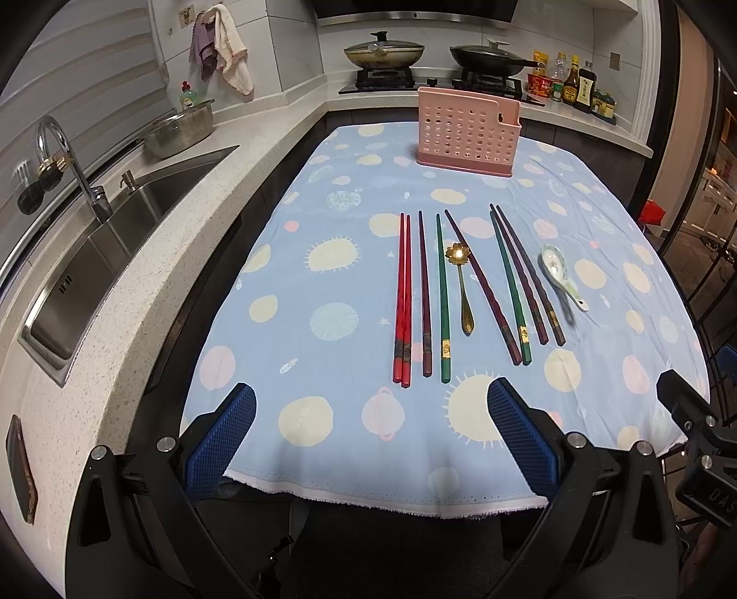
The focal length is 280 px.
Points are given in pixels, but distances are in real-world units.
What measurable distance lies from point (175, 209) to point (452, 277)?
415 mm

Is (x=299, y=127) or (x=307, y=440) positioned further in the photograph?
(x=299, y=127)

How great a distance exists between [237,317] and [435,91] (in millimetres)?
489

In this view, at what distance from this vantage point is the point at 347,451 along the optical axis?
195 mm

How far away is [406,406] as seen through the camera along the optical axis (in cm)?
21.5

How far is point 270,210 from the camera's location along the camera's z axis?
51.9 centimetres

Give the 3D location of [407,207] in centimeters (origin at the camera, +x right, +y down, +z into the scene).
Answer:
(5.5, -13.1, 38.9)

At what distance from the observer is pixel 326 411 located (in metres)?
0.217

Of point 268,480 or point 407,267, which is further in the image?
point 407,267

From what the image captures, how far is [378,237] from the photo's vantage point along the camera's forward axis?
348 millimetres

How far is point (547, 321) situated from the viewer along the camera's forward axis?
252 mm

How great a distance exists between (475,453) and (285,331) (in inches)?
8.06

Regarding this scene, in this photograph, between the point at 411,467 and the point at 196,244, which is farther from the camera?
the point at 196,244

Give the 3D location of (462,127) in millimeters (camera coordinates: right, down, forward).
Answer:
(159, -291, 400)

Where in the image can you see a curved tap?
[65, 157]

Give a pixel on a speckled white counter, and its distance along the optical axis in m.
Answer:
[152,258], 0.276 m

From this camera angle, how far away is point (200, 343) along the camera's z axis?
0.298 meters

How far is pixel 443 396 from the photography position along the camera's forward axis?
0.217 meters

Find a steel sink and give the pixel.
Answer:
[92, 258]

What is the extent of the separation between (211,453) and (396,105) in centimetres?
94.3
